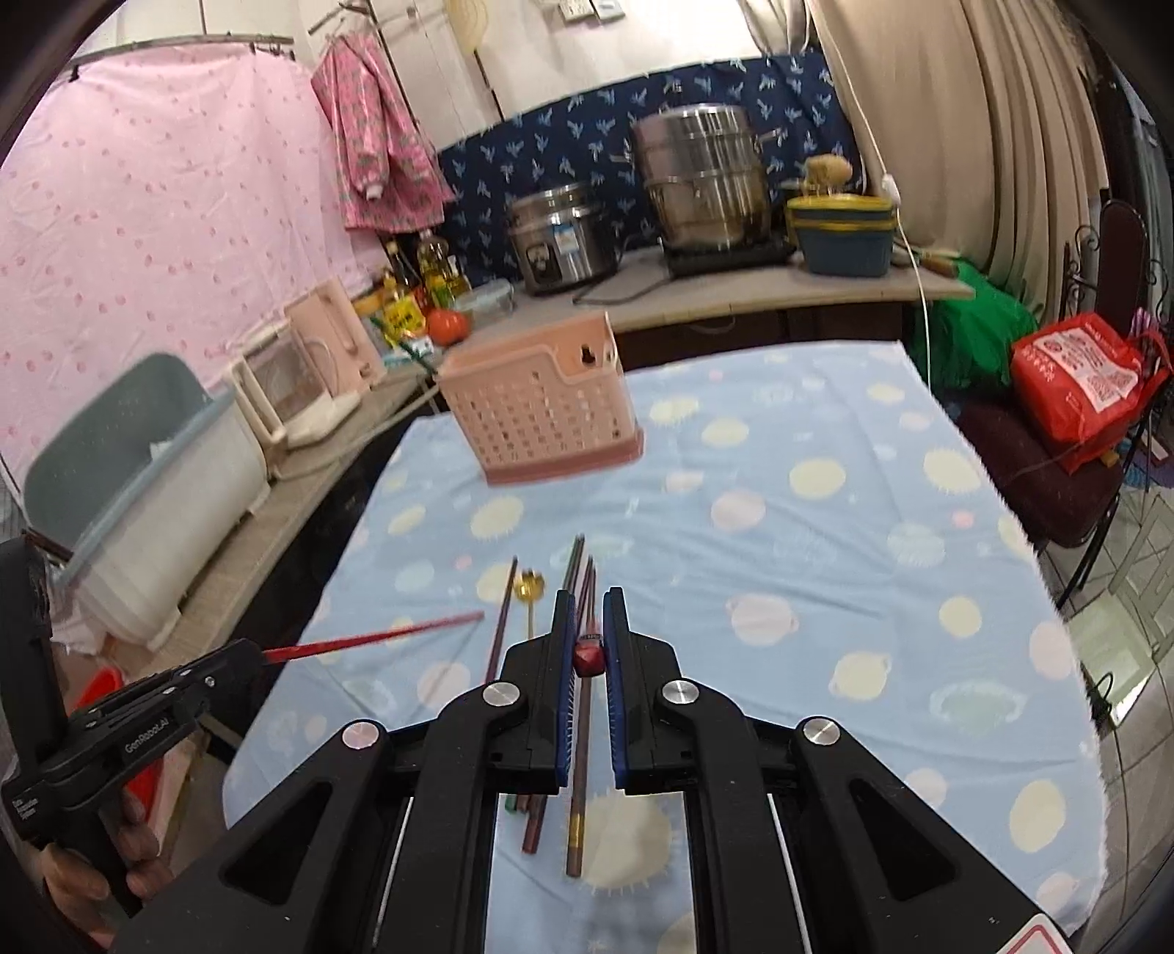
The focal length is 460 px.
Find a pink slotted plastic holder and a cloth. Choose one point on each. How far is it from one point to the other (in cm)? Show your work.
Pink slotted plastic holder: at (540, 402), depth ≈ 44.1 cm
Cloth: at (393, 187), depth ≈ 102.7 cm
Gap in the image plane ≈ 97.2 cm
Depth gap = 102.7 − 44.1 = 58.6 cm
Straight-line distance = √(gap in the image plane² + depth gap²) = √(97.2² + 58.6²) = 113.5 cm
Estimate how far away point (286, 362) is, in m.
0.642
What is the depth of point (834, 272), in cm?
69.3
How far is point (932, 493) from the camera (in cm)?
30.7
